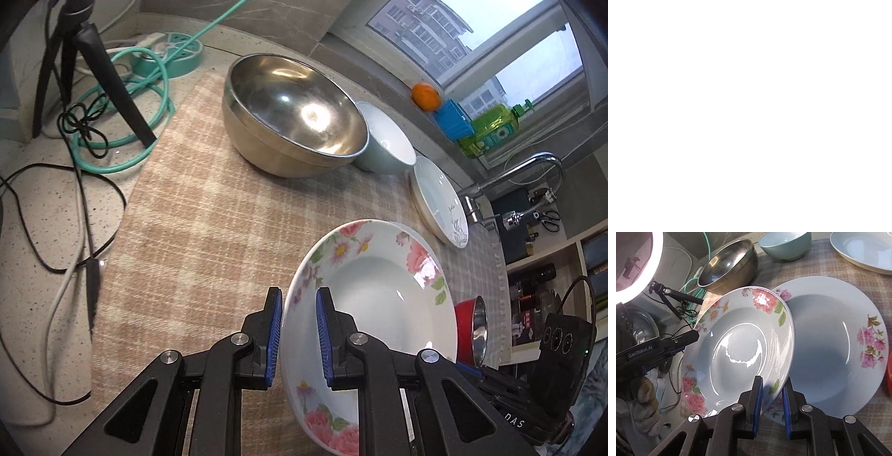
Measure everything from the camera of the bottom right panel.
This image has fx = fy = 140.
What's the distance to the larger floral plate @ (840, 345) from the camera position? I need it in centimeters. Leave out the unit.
14.7

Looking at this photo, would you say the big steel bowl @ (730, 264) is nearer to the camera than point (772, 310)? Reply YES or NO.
NO.

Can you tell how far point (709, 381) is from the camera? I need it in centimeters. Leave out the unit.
19.1

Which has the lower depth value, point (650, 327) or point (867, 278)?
point (867, 278)

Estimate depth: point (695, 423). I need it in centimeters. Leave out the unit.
6.5

